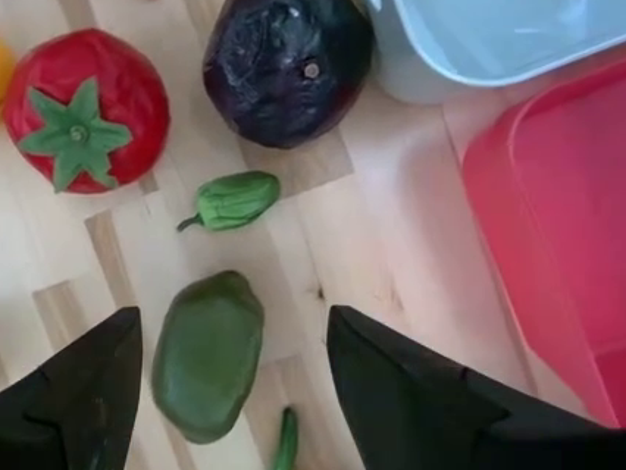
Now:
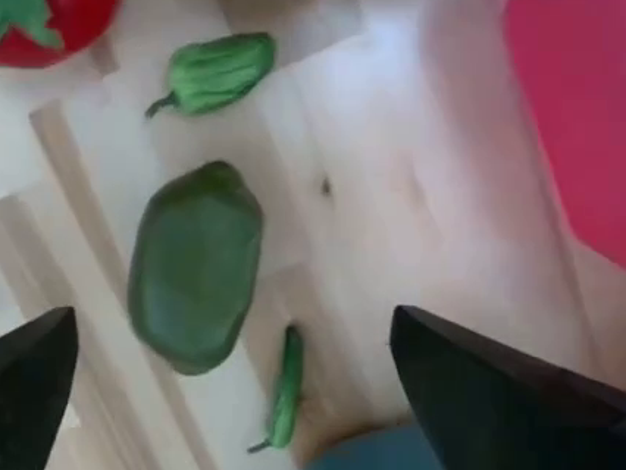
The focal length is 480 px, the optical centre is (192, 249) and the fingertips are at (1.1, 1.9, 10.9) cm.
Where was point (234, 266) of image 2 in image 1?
[239, 356]
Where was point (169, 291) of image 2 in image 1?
[185, 372]
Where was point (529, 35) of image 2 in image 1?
[479, 186]
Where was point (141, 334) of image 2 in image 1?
[161, 406]
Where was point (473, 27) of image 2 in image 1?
[441, 171]
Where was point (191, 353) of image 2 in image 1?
[200, 425]
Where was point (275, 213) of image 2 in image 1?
[276, 314]
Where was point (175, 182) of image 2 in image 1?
[195, 285]
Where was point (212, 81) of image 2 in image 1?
[228, 209]
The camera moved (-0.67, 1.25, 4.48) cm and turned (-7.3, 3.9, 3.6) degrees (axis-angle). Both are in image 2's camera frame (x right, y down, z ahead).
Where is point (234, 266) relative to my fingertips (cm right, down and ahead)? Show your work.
In image 1: (239, 356)
Lens distortion: small
Without the rotation = (239, 356) rotated by (7.3, -3.9, -3.6) degrees = (210, 291)
Shift in y = 291 - 266 = 25 px
Pixels from centre = 291 - 249 = 42 px
Depth = (focal length × move down - pixels from centre × move ahead) / shift = (480 × 1.25 - 42 × 4.48) / 25 = (600 - 188.16) / 25 = 411.84 / 25 = 16.5 cm
Right of the camera = (x - centre x) × depth / focal length = (234 - 192) × 16.5 / 480 = 1.4 cm
Down from the camera = (y - centre y) × depth / focal length = (266 - 249) × 16.5 / 480 = 0.6 cm
From the fingertips = (right, down, depth) - fingertips = (1.4, 0.6, 16.5) - (1.1, 1.9, 10.9) = (0.3, -1.3, 5.6) cm
Would the fingertips close on that exact spot? no
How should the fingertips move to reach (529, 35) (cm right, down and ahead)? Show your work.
In image 1: (479, 186)
Lens distortion: small
Without the rotation = (479, 186) rotated by (7.3, -3.9, -3.6) degrees = (437, 109)
Shift in x = 437 - 529 = -92 px
Pixels from centre = 437 - 192 = 245 px
Depth = (focal length × move right - pixels from centre × move ahead) / shift = (480 × (-0.67) - 245 × 4.48) / (-92) = (-321.6 - 1097.6) / (-92) = -1419.2 / (-92) = 15.4 cm
Right of the camera ≈ 11.0 cm
Down from the camera ≈ -6.9 cm
From the fingertips = (right, down, depth) - fingertips = (11.0, -6.9, 15.4) - (1.1, 1.9, 10.9) = (9.9, -8.8, 4.5) cm
Would the fingertips close on that exact spot? no
